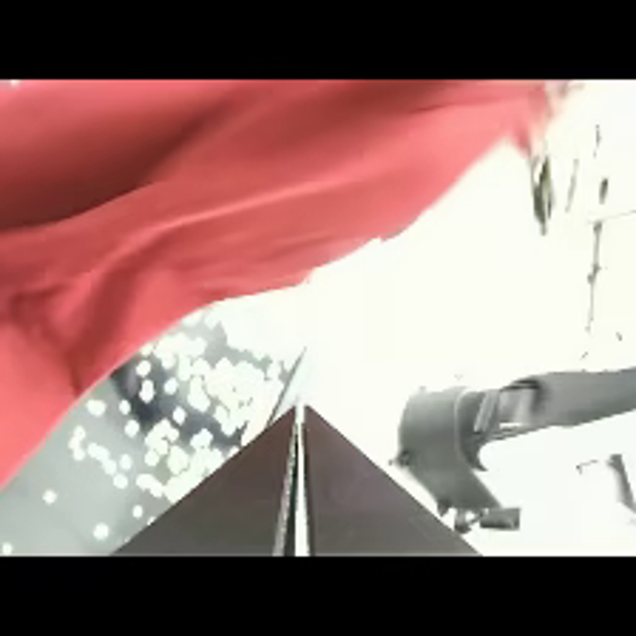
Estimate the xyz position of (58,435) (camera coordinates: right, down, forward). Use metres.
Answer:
(-0.157, 0.070, 0.449)

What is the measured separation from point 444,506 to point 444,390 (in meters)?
0.14

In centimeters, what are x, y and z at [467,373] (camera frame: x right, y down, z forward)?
(22.6, 5.9, 90.4)

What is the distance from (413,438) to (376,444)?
39 millimetres

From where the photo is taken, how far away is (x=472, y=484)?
70.1 centimetres

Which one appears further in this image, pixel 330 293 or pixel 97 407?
pixel 330 293

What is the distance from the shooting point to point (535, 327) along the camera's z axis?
113.5 cm

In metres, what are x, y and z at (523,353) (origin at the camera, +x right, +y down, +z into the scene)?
(0.360, 0.039, 1.079)

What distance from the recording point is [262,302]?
0.63 metres

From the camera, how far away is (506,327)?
1039 mm

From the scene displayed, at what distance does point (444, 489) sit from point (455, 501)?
25 mm

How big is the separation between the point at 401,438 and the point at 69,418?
0.38 metres

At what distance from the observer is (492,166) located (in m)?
1.09

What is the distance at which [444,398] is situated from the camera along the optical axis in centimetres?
71.2

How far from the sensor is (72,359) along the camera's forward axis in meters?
0.45

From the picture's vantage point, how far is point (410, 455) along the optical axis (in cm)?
72.0

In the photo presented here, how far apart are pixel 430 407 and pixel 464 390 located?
1.59 inches

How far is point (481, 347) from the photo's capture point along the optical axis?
37.51 inches

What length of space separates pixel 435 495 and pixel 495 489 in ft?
0.23
